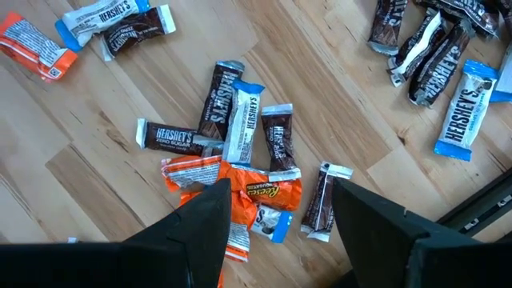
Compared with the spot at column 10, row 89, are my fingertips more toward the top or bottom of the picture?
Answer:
Bottom.
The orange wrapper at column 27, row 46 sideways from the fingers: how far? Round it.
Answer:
24 centimeters to the left.
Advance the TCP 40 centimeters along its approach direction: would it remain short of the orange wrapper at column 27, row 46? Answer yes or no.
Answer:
No.
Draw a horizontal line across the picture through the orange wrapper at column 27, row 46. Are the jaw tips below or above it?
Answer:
Below.
